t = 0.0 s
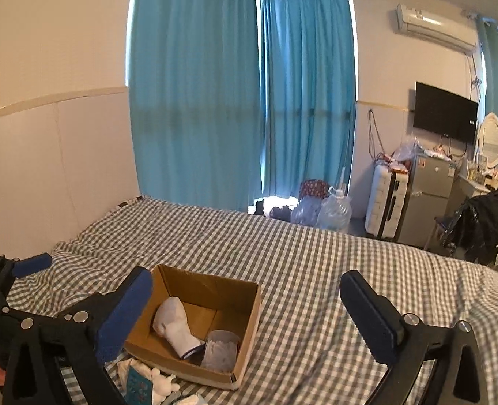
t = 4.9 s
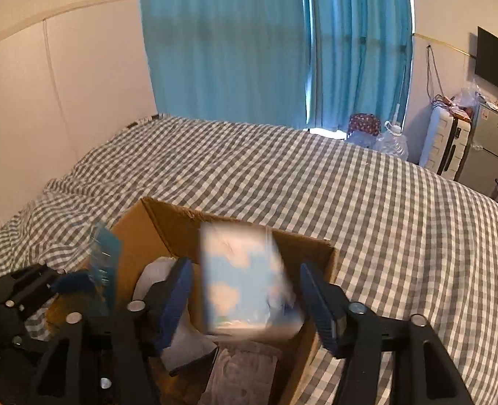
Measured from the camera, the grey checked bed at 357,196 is 33 centimetres away.
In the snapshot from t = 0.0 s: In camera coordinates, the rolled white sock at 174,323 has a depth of 36 centimetres.
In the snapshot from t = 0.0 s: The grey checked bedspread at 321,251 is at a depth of 57 centimetres.
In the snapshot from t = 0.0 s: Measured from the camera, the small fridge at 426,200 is 142 centimetres away.
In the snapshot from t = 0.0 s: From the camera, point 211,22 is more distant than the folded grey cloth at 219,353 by 86 centimetres.
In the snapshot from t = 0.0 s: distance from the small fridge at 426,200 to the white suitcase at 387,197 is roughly 38 centimetres
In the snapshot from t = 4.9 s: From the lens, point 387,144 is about 117 centimetres away.
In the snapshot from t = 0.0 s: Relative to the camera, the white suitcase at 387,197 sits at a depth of 155 centimetres.
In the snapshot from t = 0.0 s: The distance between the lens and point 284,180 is 244 centimetres.
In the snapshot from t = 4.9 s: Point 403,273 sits 23 centimetres from the camera.
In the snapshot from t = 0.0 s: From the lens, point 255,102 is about 201 centimetres away.
